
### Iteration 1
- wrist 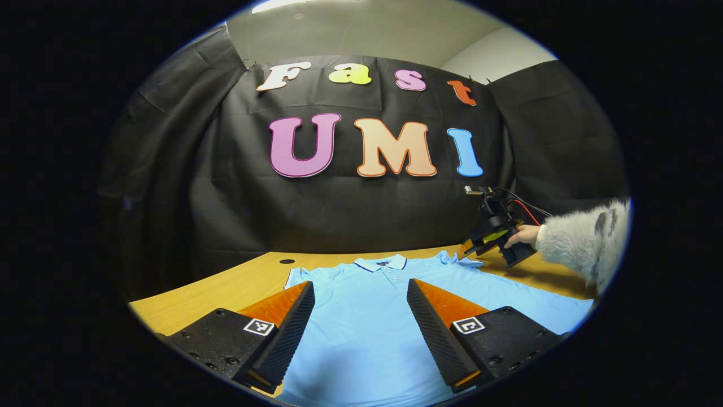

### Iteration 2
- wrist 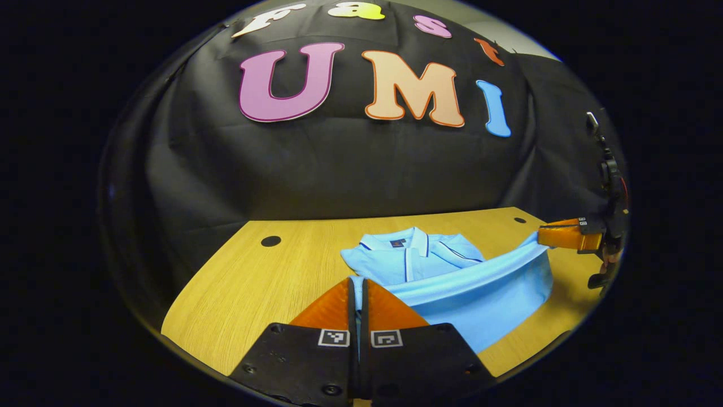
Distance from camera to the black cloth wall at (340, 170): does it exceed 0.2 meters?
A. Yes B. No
A. Yes
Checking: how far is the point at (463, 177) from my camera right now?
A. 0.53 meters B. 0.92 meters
A. 0.53 meters
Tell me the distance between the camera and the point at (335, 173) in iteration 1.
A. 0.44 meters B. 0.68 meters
B. 0.68 meters
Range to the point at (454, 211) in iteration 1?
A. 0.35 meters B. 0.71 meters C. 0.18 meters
B. 0.71 meters
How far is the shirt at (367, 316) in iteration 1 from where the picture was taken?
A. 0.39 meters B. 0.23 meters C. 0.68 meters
B. 0.23 meters
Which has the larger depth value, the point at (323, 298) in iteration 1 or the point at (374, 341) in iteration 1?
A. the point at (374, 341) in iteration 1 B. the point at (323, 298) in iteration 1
B. the point at (323, 298) in iteration 1
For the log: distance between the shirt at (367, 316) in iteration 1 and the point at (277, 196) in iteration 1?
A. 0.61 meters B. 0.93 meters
A. 0.61 meters
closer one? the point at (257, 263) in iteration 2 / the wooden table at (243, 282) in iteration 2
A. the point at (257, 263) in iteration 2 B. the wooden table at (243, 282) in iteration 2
B. the wooden table at (243, 282) in iteration 2
